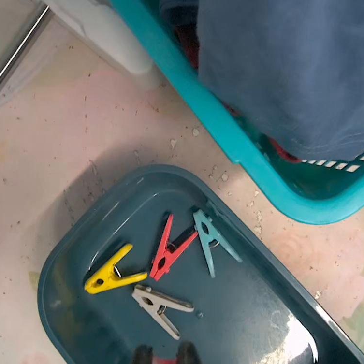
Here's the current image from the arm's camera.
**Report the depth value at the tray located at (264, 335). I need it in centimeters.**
29.3 cm.

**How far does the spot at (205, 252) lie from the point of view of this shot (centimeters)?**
28.7 cm.

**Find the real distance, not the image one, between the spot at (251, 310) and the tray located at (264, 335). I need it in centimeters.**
2.3 cm.

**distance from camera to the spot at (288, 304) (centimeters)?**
28.7 cm.

